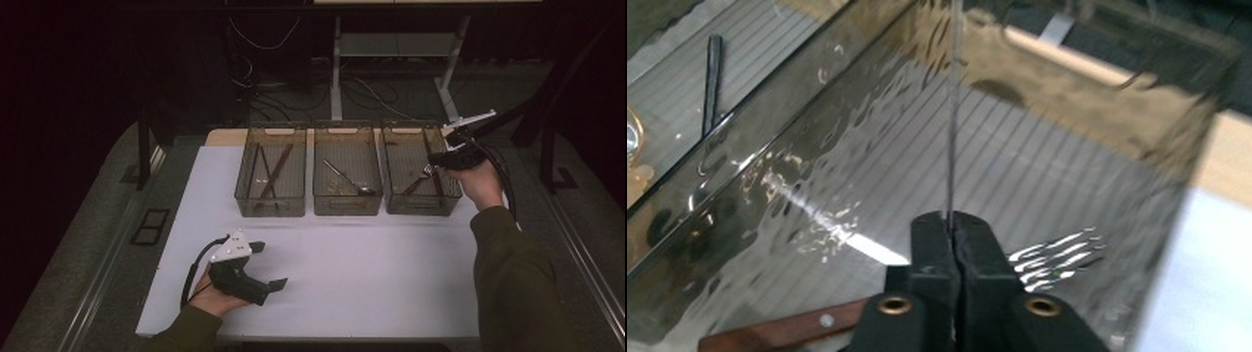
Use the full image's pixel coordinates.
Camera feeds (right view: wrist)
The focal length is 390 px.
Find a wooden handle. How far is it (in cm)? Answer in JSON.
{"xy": [780, 332], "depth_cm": 18.3}
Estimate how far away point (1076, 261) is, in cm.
21.1
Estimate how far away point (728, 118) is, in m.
0.162
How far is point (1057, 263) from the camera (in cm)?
21.2
